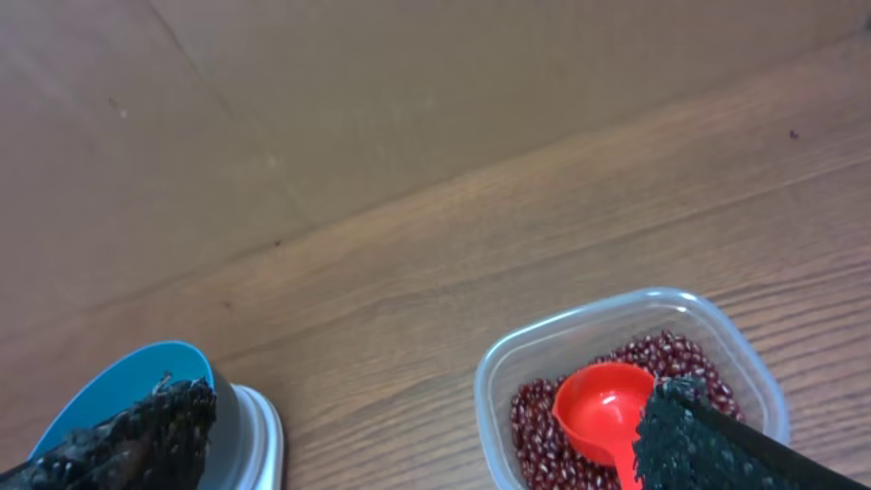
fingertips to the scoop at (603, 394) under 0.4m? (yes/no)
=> yes
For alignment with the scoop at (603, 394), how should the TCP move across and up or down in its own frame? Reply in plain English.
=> It's 0.113m to the right and 0.142m down in the gripper's frame.
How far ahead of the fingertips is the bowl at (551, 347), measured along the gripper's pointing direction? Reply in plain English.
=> Close to 0.175m.
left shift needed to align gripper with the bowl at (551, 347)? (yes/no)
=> no
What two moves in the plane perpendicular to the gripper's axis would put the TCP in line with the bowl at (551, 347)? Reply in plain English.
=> Aligning the claw with the bowl at (551, 347) in the gripper's frame takes 0.081m to the right and 0.121m down.
